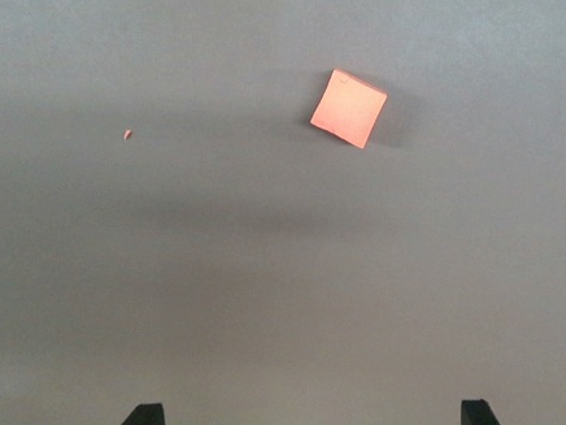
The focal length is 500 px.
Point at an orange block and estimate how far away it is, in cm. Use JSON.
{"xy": [348, 109], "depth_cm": 52.7}
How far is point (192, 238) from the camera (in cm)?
62.8
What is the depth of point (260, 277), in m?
0.64
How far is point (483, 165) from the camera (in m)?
0.58
